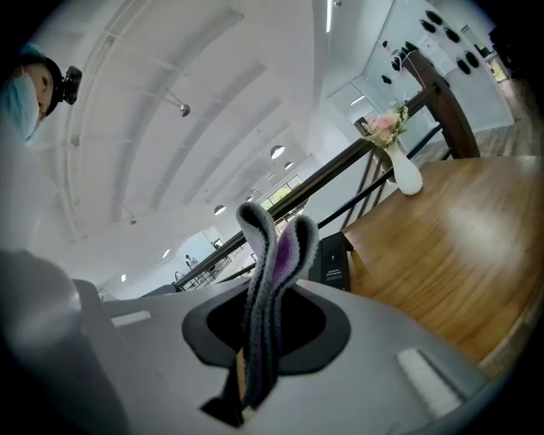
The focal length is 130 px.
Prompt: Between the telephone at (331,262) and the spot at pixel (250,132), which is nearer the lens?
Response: The telephone at (331,262)

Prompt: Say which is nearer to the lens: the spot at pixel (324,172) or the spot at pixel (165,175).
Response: The spot at pixel (324,172)

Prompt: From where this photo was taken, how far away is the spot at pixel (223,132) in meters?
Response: Approx. 3.67 meters

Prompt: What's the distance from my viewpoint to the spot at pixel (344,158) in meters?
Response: Approx. 0.61 meters

